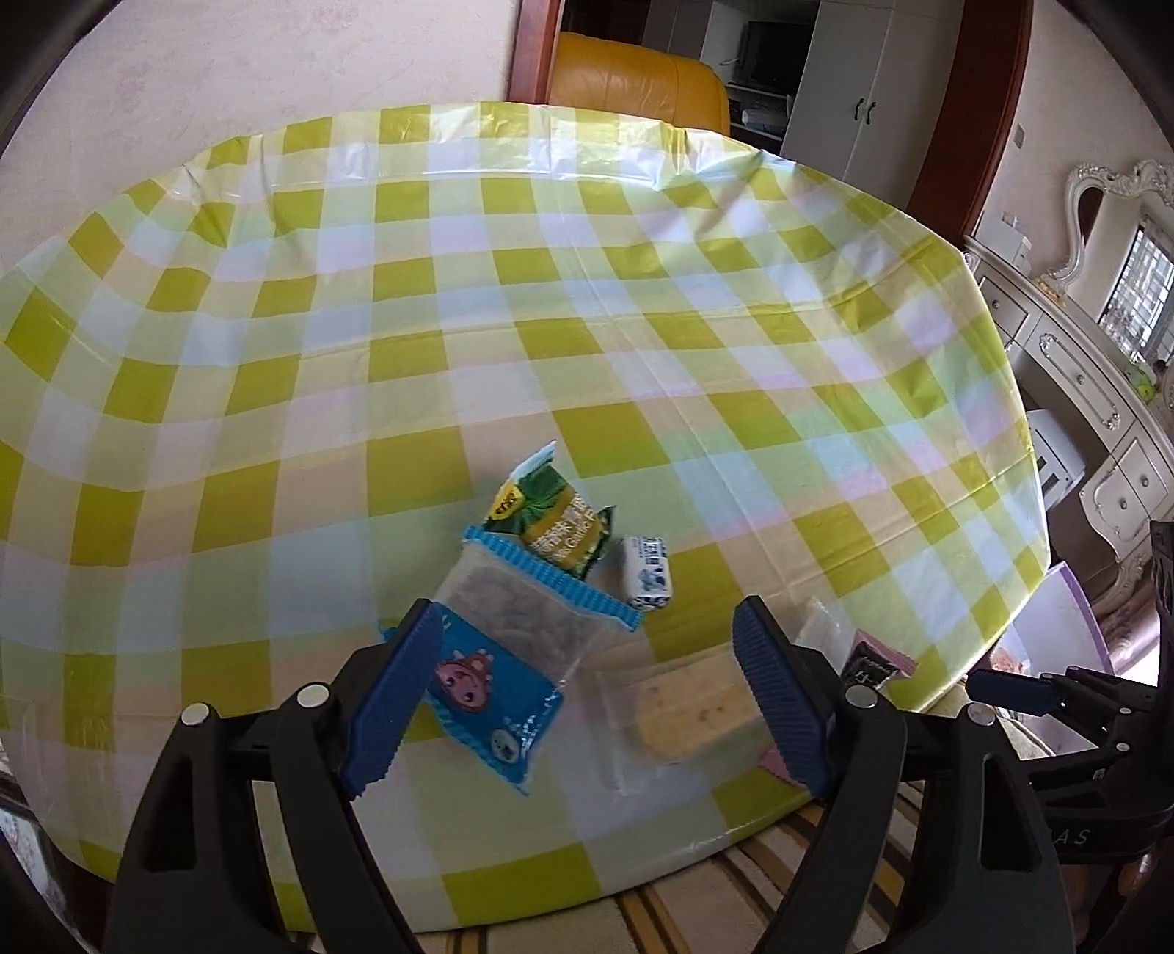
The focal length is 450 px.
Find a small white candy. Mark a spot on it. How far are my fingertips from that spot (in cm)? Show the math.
Where the fingertips would meet: at (588, 607), depth ≈ 13.1 cm
Small white candy: at (642, 555), depth ≈ 20.2 cm
Ahead = object depth − fingertip depth = 20.2 − 13.1 = 7.1 cm
Right of the fingertips ≈ 2.4 cm
Down from the fingertips ≈ -0.5 cm
Total distance = √(ahead² + right² + down²) = √(7.1² + 2.4² + (-0.5)²) = 7.5 cm
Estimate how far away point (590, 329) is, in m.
0.34
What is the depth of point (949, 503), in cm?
28.7
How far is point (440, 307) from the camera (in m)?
0.34
